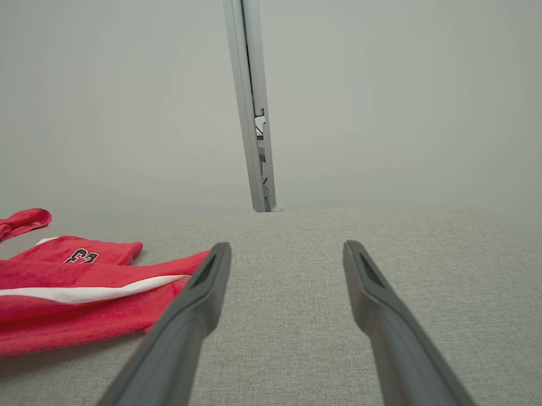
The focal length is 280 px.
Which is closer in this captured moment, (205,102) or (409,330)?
(409,330)

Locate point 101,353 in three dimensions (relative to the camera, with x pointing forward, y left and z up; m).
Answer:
(0.227, 0.135, -0.121)

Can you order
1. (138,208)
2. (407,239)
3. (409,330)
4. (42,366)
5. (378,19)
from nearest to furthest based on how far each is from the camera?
(409,330), (42,366), (407,239), (378,19), (138,208)

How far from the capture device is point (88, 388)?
0.202 meters

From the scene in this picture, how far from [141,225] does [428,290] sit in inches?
16.30

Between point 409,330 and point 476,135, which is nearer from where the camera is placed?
point 409,330

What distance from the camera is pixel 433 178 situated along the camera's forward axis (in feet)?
2.279

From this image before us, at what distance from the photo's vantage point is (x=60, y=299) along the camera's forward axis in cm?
23.0

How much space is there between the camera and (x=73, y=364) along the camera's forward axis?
22.0 cm

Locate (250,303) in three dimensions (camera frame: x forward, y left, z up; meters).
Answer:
(0.262, 0.018, -0.093)

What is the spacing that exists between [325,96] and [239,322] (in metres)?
0.549

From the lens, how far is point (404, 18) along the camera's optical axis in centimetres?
55.5

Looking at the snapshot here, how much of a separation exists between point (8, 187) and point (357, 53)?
3.171ft

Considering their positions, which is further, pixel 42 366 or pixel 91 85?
pixel 91 85

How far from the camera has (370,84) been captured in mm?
617

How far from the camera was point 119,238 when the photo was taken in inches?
16.28

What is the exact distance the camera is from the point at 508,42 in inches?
21.57

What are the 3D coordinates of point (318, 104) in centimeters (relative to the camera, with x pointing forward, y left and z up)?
(64.8, -11.2, 23.0)

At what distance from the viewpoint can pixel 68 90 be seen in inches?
25.98

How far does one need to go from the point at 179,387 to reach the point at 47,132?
2.830ft

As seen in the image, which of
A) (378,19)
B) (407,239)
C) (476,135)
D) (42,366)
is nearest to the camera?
(42,366)

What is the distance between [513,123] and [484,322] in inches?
24.47

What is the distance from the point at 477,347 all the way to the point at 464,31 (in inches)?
24.95
